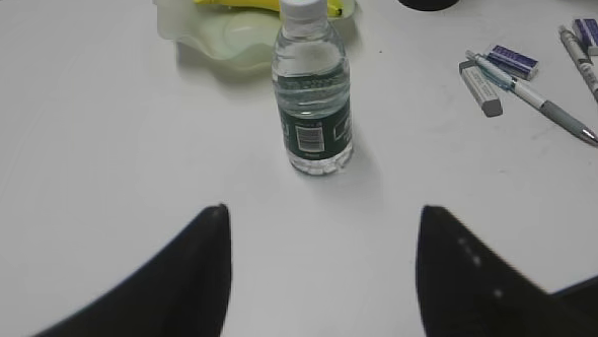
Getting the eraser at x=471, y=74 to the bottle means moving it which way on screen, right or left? left
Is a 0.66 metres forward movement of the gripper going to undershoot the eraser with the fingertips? no
